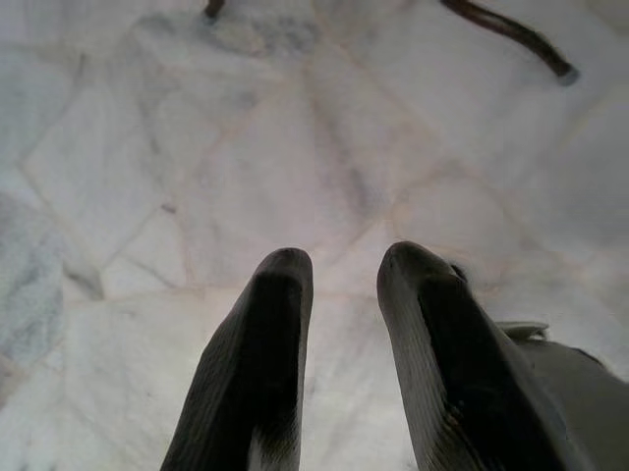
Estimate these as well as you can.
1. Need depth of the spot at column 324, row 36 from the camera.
In this image, the depth of the spot at column 324, row 36 is roughly 72.3 centimetres.
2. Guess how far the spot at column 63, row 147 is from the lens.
From the viewpoint of this photo, the spot at column 63, row 147 is 87.6 centimetres away.
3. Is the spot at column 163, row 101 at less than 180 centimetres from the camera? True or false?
True
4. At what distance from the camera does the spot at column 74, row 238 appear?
From where the picture was taken, the spot at column 74, row 238 is about 86.3 centimetres away.
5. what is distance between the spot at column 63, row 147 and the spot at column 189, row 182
The distance separating the spot at column 63, row 147 and the spot at column 189, row 182 is roughly 32.7 centimetres.
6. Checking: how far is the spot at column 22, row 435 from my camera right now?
The camera's distance to the spot at column 22, row 435 comes out to 88.7 centimetres.
